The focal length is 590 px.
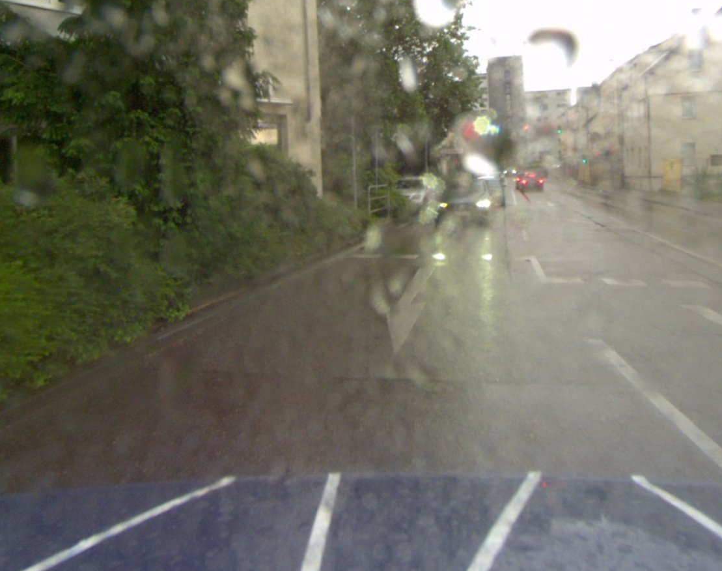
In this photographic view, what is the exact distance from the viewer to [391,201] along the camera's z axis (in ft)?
63.7

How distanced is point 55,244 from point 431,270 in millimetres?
7210

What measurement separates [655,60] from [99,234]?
42.2 meters

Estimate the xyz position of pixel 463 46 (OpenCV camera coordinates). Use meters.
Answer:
(4.74, -11.00, 26.19)

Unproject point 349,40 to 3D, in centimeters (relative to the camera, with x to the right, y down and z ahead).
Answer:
(-47, -964, 2219)

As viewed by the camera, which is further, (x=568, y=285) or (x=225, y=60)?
(x=568, y=285)

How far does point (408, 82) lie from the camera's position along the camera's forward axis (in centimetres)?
2736

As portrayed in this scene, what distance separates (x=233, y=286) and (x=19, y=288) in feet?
9.91

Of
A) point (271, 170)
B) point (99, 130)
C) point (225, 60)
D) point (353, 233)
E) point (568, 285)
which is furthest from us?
point (353, 233)

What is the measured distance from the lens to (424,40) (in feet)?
91.8

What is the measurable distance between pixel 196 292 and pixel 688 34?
48630 millimetres

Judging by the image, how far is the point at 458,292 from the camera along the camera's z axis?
28.8ft

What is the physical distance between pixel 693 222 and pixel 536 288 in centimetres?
3404

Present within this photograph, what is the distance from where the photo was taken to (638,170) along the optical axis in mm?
41758

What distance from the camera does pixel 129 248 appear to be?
6062mm

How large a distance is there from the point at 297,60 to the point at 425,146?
22.9 m

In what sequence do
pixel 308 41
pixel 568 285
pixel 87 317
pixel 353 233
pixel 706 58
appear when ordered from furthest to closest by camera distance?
pixel 706 58 → pixel 308 41 → pixel 353 233 → pixel 568 285 → pixel 87 317

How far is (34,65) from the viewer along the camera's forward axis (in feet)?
20.5

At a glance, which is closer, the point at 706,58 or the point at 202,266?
the point at 202,266

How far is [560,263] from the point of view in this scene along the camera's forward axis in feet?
37.6

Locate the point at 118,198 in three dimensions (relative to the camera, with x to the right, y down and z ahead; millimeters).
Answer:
(-2438, -866, 5760)

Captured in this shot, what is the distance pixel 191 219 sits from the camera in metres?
6.57

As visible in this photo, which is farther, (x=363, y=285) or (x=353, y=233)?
(x=353, y=233)
